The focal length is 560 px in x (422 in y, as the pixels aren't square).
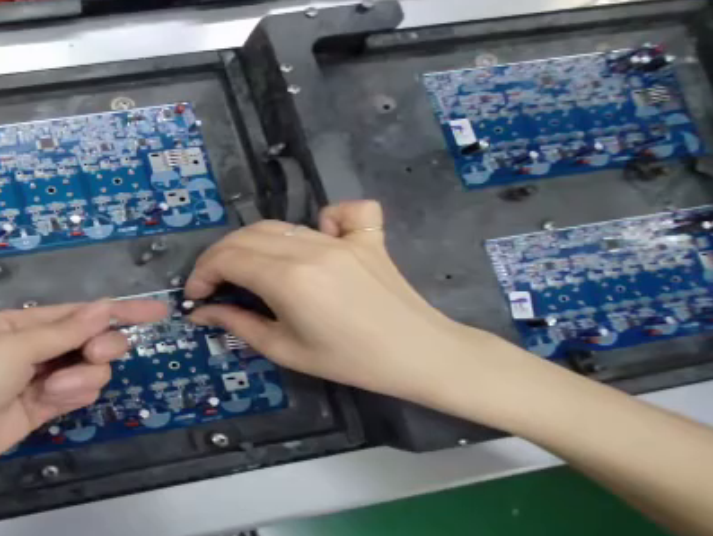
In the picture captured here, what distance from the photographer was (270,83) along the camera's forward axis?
0.32 metres

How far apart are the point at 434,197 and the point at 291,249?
15.3cm

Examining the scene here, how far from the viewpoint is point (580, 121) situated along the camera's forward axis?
1.472 feet

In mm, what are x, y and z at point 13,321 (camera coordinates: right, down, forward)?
(-129, 27, 199)

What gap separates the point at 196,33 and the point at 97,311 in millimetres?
225

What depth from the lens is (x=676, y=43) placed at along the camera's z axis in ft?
1.65

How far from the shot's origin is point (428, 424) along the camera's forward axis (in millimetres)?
296

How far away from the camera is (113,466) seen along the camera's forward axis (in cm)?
25.5

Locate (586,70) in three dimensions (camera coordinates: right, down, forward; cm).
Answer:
(12.0, -15.4, 46.1)

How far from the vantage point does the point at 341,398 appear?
31.9 cm

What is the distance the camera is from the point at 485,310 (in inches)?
15.11

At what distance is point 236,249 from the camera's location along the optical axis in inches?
10.15

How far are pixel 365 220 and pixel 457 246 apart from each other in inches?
4.51

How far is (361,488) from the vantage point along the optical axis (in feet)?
1.06

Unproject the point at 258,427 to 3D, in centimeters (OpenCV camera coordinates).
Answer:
(-4.5, 11.0, 30.0)
